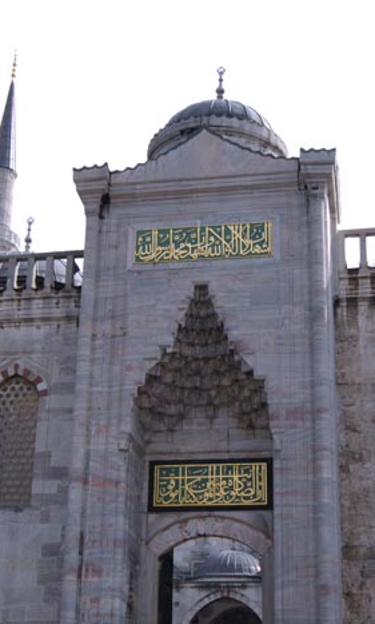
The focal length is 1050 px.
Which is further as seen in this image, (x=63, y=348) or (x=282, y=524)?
(x=63, y=348)

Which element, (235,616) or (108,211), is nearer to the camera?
(108,211)

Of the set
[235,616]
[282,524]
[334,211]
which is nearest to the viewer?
[282,524]

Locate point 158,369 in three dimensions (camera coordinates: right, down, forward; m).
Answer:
(-0.43, 0.84, 15.30)

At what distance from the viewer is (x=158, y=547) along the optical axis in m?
15.3

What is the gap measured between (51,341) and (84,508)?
11.5ft

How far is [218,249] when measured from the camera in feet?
51.9

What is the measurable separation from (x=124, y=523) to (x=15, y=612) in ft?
8.11

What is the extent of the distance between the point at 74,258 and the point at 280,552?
637 cm

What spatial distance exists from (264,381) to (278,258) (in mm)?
1923

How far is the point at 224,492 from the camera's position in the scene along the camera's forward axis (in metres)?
15.3

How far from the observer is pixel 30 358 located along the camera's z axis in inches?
672

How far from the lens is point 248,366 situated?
14968mm

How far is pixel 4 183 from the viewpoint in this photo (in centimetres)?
3285

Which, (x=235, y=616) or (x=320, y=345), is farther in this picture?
(x=235, y=616)

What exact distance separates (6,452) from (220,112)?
7.14 meters

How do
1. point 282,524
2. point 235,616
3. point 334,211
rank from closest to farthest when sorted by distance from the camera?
point 282,524 < point 334,211 < point 235,616

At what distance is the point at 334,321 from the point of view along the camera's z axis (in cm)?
1608

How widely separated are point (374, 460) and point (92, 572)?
14.4 ft

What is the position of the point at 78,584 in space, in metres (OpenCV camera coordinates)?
(-1.49, 3.70, 14.14)

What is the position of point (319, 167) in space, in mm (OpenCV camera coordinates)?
(1974, -2151, 15669)

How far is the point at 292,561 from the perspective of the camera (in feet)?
45.2

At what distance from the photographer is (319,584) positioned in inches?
530
